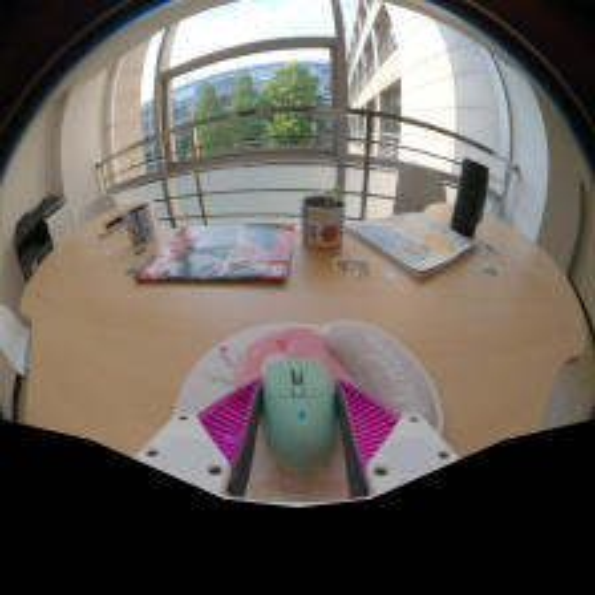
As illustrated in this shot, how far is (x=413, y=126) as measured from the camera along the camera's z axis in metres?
1.16

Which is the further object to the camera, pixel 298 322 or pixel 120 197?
pixel 120 197

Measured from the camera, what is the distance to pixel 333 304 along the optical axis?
11.85 inches

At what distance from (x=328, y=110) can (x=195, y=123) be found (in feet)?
3.44

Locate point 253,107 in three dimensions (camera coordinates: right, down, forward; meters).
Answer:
(-0.330, -1.410, 1.269)

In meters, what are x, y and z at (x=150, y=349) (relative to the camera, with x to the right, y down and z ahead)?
(-0.185, 0.066, 0.242)

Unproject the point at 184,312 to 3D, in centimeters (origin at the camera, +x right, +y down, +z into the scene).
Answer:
(-15.6, 2.1, 29.3)

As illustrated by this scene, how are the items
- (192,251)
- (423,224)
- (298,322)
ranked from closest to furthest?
(298,322), (192,251), (423,224)

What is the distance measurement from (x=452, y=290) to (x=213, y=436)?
0.38 meters

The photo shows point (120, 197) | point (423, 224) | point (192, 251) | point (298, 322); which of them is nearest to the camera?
point (298, 322)

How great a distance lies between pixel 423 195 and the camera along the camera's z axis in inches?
42.87

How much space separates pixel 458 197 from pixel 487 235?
19.6 cm

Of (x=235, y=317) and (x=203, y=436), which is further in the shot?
(x=235, y=317)

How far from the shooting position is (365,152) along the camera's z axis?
136.6cm

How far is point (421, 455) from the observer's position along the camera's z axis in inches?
2.55

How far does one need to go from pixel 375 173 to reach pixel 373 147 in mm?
213

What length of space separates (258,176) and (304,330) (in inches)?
67.89

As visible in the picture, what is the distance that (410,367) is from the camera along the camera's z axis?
202 mm

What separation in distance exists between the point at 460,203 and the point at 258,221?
1.67 metres

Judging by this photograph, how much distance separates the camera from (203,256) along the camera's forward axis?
39.1 centimetres

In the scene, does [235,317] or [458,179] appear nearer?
[235,317]

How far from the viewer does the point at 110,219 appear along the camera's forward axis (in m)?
0.73

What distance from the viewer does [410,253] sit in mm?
379
